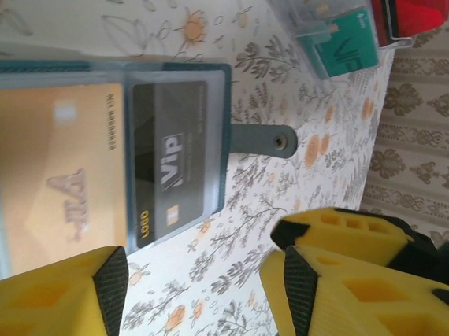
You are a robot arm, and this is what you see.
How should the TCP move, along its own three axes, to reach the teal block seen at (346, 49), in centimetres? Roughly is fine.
13 cm right, 3 cm up and 22 cm forward in the gripper frame.
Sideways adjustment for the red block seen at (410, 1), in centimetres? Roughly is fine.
Estimate: 17 cm right.
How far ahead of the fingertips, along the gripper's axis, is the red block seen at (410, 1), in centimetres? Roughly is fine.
The red block seen at (410, 1): 21 cm.
